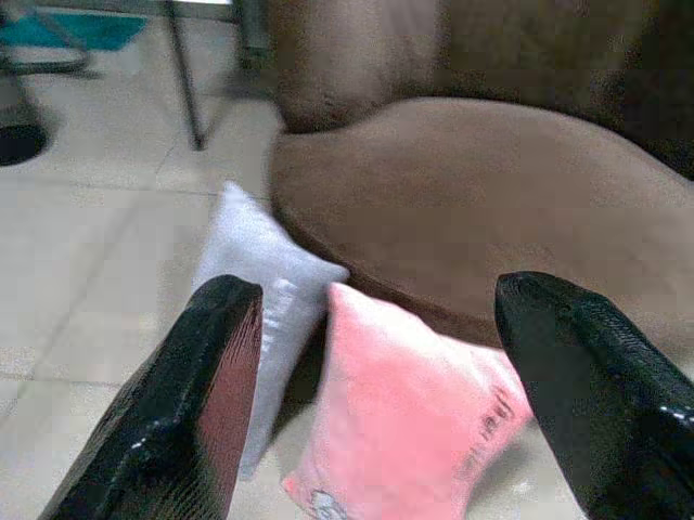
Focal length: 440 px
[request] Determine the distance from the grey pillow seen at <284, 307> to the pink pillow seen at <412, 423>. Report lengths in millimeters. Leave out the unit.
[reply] 211
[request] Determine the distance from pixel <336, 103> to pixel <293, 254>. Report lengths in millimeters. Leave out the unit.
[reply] 266
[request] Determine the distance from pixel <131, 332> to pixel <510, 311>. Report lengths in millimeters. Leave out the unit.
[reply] 902
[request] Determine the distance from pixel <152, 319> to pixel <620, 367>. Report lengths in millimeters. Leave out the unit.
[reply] 931
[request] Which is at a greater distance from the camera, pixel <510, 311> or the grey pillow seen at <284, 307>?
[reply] grey pillow seen at <284, 307>
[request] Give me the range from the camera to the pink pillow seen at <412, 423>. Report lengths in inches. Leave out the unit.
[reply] 19.1
